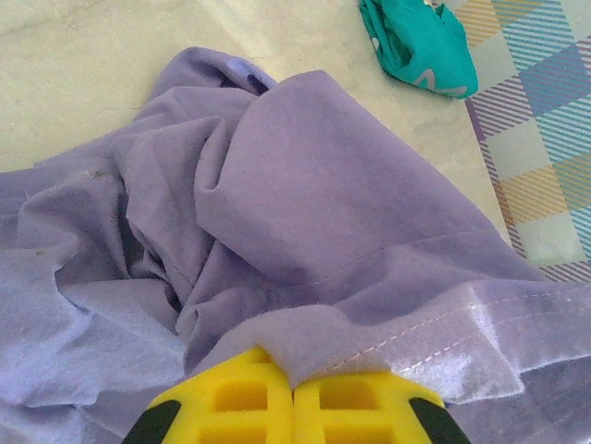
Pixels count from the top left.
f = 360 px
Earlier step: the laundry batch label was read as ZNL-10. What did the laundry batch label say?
The laundry batch label said ZNL-10.

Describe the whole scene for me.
A crumpled purple piece of fabric with stitched hems is spread over a pale surface, and yellow gripper fingers are at its near edge. A bunched teal cloth lies at the top, beside a checked pattern in blue, white, purple and tan.

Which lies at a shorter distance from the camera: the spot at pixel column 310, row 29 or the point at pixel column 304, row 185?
It looks like the point at pixel column 304, row 185 is nearer.

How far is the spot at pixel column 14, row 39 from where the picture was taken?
Looks like 8.9 inches.

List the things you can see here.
Purple fabric, bunched teal cloth, checked patterned material, yellow gripper fingers

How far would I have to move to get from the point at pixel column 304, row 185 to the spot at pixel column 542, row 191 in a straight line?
Roughly 25.5 inches.

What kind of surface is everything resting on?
The items are on a pale, cream-coloured surface, with a checked pattern along the right side.

